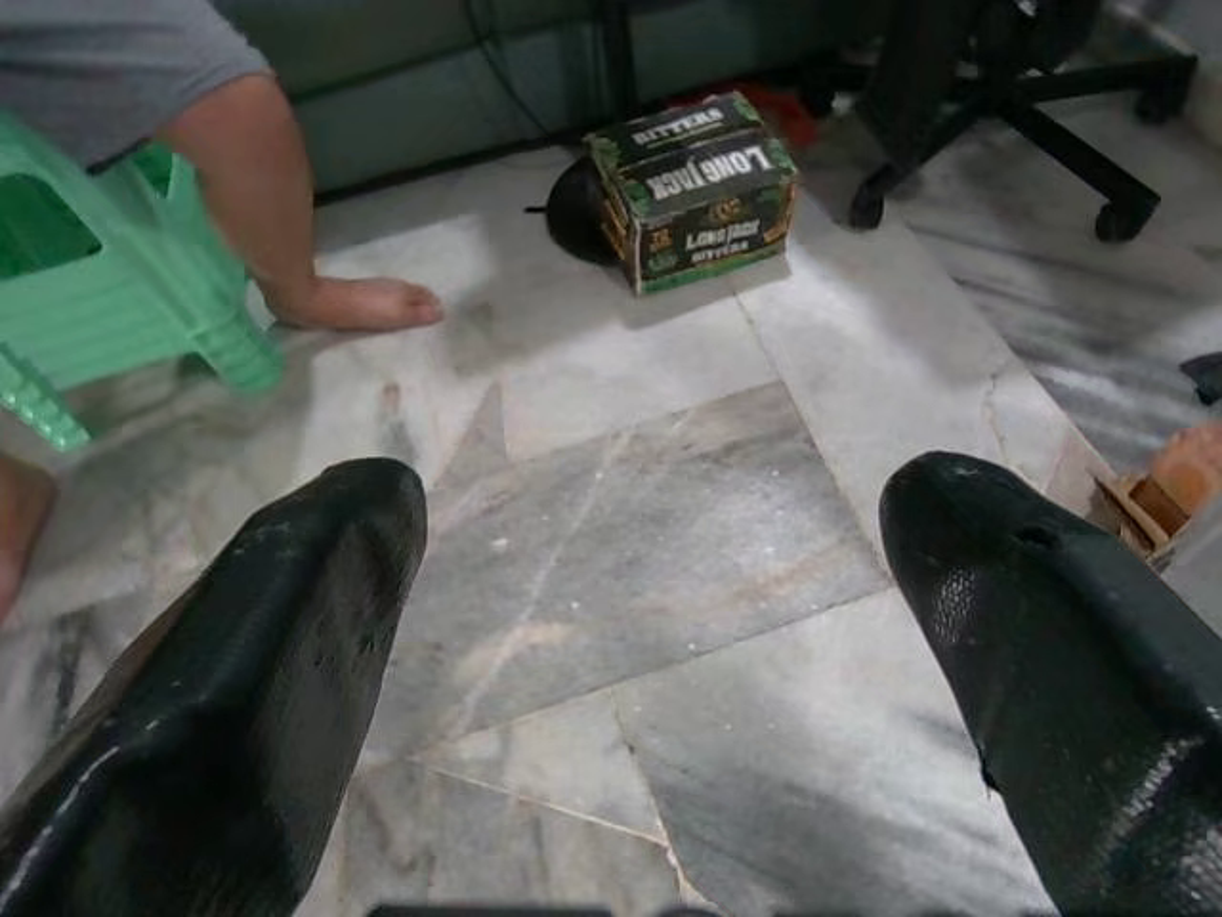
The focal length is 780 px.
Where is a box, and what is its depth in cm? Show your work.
Location: (697, 180)
Edges: (602, 219), (790, 162)
Size in pixels = √((790 − 602)² + (219 − 162)²) = 196 px
Physical size ≈ 26.0 cm
Depth = focal length × physical size / size in pixels = 780 × 26.0 / 196 = 103.5 cm
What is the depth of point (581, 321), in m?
1.074
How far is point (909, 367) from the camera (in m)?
0.969
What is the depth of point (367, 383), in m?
1.048
